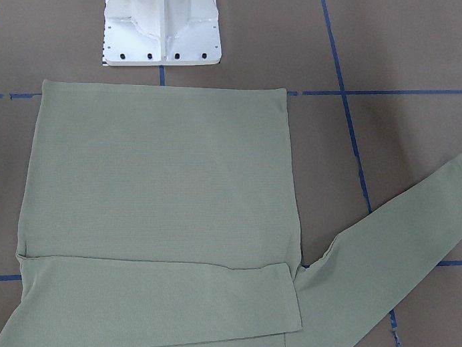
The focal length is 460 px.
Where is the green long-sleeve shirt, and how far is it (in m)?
(168, 299), 0.808 m
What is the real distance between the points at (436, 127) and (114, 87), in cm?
70.5
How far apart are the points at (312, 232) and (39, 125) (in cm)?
58.9
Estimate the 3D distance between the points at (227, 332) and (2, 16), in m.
0.88
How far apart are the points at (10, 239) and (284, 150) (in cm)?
56.1
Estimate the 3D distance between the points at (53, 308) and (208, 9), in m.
0.74
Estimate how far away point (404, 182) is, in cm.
93.3
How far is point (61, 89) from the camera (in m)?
0.98
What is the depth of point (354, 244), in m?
0.87
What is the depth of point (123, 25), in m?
1.06
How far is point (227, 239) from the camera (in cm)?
86.3
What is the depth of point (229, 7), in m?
1.12
